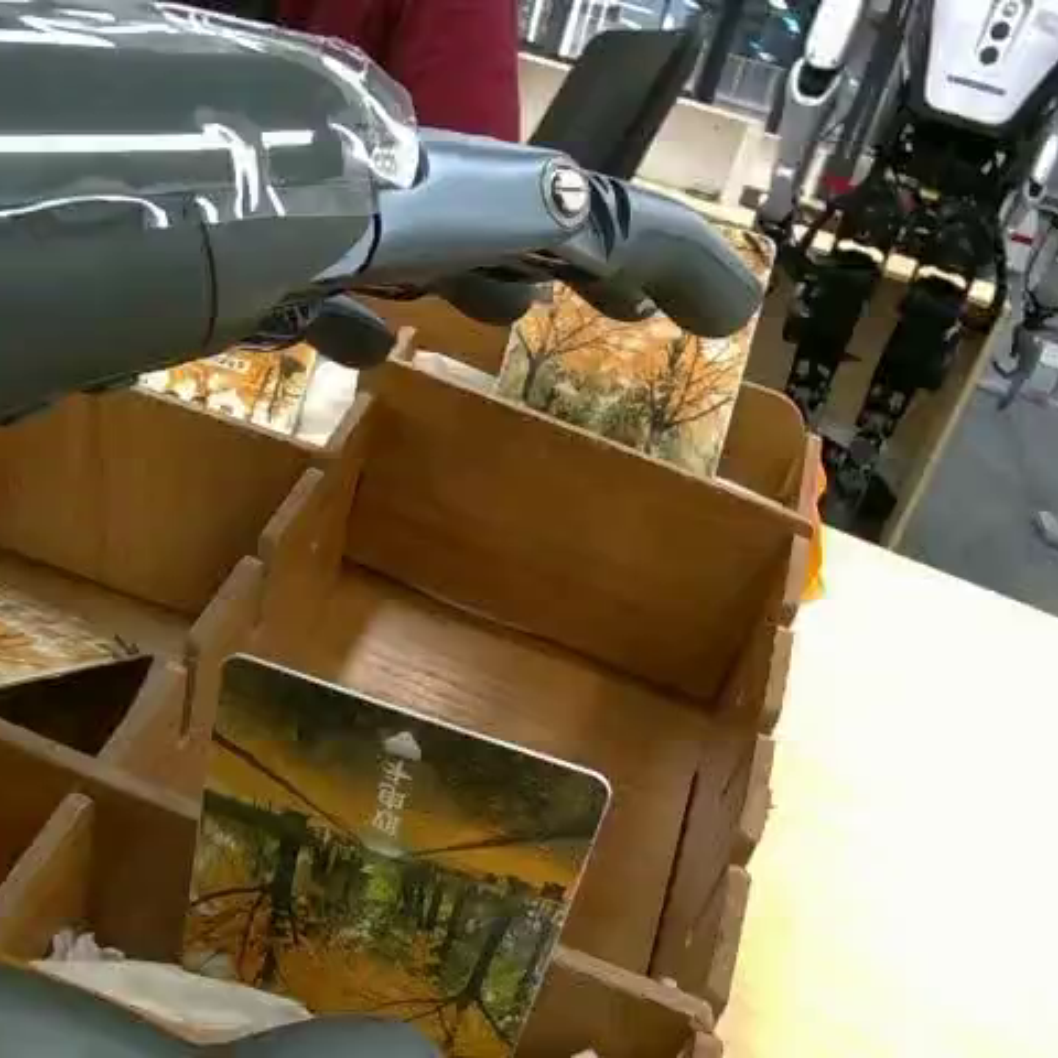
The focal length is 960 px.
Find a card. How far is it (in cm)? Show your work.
Location: (400, 832)
Endpoints: (204, 808), (562, 928)
Span in pixels = √((562 - 204)² + (928 - 808)²) = 378 px
Actual span ≈ 4.9 cm
Depth = focal length · actual span / span in pixels = 960 · 4.9 / 378 = 12.4 cm
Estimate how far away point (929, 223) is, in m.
1.764
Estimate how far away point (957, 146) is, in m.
1.702
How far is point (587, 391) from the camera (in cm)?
21.7
